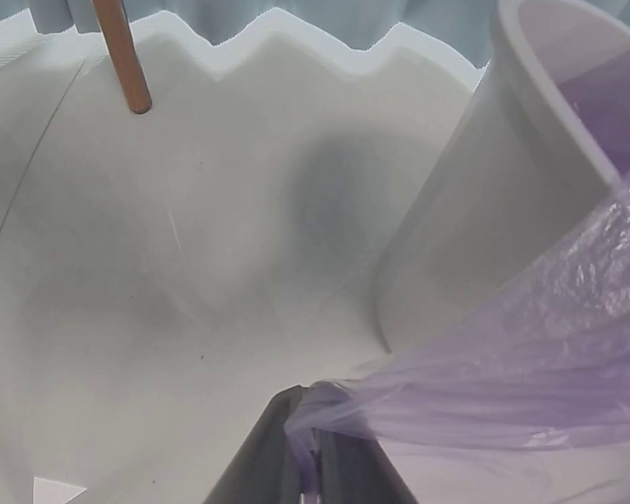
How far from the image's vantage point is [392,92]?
0.444m

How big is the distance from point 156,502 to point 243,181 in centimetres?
29.2

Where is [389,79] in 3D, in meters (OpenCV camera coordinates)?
(0.109, -0.244, 0.455)

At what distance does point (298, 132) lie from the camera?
38.5 centimetres

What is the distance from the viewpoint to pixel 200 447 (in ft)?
0.779

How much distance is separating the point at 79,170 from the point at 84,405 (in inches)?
9.32

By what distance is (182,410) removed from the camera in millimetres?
247

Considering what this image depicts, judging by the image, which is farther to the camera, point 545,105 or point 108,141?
point 108,141

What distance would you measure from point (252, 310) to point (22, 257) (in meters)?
0.229

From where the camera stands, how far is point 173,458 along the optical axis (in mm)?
230

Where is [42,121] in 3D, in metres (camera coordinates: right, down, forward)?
(-0.335, -0.153, 0.339)

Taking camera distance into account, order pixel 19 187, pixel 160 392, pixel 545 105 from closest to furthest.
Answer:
pixel 545 105 < pixel 160 392 < pixel 19 187

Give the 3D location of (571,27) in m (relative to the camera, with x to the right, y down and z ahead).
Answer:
(0.158, -0.131, 0.156)

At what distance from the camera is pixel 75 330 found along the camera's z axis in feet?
0.844

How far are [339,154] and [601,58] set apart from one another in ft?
0.883

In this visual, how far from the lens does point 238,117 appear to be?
0.381 m

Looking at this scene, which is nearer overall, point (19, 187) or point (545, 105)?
point (545, 105)

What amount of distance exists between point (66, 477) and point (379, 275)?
12.18 inches

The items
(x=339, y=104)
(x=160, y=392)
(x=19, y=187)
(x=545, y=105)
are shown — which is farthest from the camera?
(x=339, y=104)

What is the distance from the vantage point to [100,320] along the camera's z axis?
26.5 centimetres

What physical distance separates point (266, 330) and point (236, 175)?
6.33 inches

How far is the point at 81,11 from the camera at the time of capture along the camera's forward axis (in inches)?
12.92

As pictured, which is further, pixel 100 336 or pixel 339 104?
pixel 339 104
